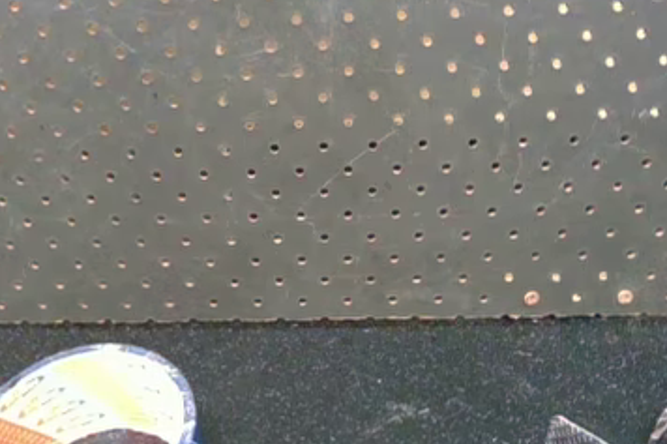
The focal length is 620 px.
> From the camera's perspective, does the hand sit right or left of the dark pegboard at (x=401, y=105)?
left
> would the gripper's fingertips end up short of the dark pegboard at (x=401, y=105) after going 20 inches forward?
No
